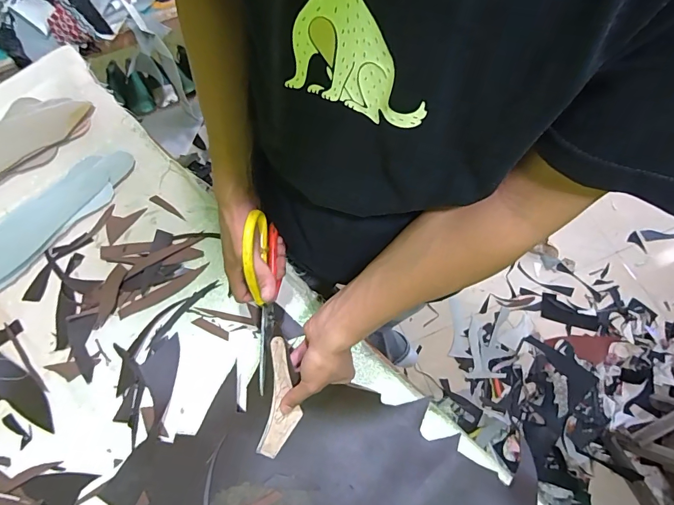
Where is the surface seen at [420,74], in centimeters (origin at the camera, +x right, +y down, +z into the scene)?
(4.9, -10.4, 23.3)

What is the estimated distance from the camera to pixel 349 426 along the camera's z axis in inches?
19.82

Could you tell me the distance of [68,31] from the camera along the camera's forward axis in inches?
34.78

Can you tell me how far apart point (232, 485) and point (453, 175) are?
443 mm

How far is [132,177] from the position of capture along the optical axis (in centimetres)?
66.2

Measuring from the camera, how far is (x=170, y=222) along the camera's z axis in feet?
2.070

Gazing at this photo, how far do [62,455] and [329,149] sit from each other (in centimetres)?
51.1

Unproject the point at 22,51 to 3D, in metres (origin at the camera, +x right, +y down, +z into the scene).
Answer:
(-0.691, -0.442, 0.878)

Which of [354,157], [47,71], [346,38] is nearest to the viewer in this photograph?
[346,38]

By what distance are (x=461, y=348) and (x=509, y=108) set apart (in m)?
1.115

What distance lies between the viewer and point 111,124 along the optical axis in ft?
2.298

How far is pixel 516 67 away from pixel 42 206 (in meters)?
0.707

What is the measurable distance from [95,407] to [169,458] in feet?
0.409

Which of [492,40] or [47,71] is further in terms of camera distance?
[47,71]

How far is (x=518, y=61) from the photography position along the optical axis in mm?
198

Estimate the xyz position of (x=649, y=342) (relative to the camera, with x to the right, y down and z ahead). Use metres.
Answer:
(0.937, 0.269, 1.201)

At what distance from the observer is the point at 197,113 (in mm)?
1275

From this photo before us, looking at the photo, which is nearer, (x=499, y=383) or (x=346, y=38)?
(x=346, y=38)

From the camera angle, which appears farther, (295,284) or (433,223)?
(295,284)

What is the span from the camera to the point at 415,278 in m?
0.366

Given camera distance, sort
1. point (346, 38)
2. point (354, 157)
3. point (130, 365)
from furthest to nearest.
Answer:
point (130, 365) > point (354, 157) > point (346, 38)

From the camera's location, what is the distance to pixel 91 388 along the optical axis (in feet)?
1.758

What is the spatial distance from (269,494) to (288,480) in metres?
0.026
